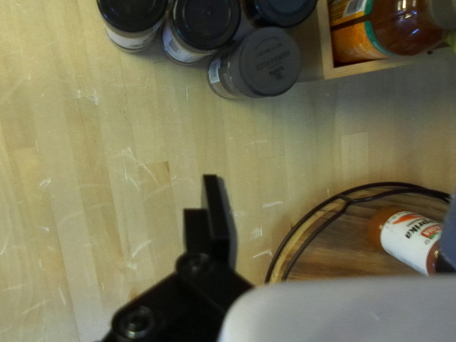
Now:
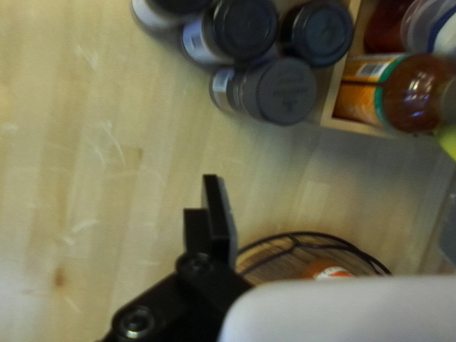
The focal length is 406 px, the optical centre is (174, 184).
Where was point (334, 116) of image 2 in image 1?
[336, 64]
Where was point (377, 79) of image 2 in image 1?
[362, 12]
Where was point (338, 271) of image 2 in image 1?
[403, 216]
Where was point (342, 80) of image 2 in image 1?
[331, 27]
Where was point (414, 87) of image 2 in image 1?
[402, 6]
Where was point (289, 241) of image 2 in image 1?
[341, 202]
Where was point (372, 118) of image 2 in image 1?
[374, 52]
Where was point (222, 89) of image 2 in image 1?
[217, 80]
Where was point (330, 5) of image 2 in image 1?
out of view
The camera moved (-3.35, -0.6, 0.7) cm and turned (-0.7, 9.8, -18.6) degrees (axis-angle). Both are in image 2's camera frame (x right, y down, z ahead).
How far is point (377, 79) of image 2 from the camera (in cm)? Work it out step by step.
Match in image 1: (362, 12)
Lens distortion: small
With the camera's turn undone = (362, 12) rotated by (0.7, -9.8, 18.6) degrees = (326, 72)
Shift in x = 326 - 377 = -51 px
Pixels from centre = 326 - 174 = 152 px
Depth = (focal length · move right - pixels from centre · move ahead) / shift = (406 · (-3.35) - 152 · 0.7) / (-51) = (-1360.1 - 106.4) / (-51) = -1466.5 / (-51) = 28.8 cm
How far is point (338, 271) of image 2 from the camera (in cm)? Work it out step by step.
Match in image 1: (403, 216)
Lens distortion: small
With the camera's turn undone = (403, 216) rotated by (0.7, -9.8, 18.6) degrees = (300, 264)
Shift in x = 300 - 338 = -38 px
Pixels from centre = 300 - 174 = 126 px
Depth = (focal length · move right - pixels from centre · move ahead) / shift = (406 · (-3.35) - 126 · 0.7) / (-38) = (-1360.1 - 88.2) / (-38) = -1448.3 / (-38) = 38.1 cm
